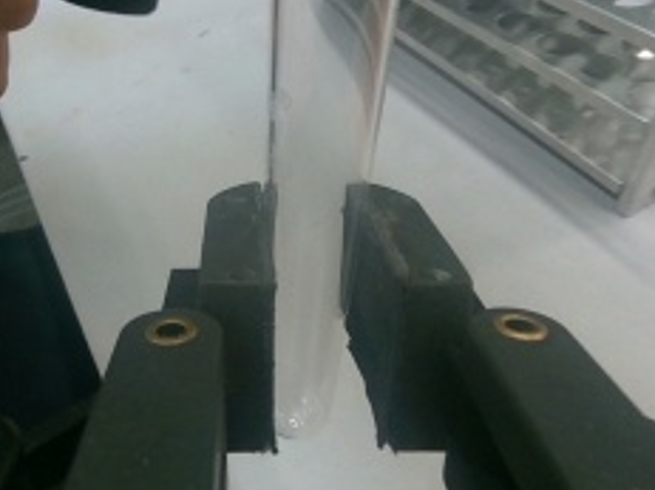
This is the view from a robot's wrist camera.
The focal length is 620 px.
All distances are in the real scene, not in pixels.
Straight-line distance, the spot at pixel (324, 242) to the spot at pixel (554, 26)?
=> about 209 millimeters
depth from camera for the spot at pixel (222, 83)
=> about 339 millimeters
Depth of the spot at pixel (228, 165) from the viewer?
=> about 293 millimeters
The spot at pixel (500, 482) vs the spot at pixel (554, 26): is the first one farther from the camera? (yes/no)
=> no
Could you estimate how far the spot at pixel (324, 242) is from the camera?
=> about 87 millimeters
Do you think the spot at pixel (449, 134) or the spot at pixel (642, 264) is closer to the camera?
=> the spot at pixel (642, 264)
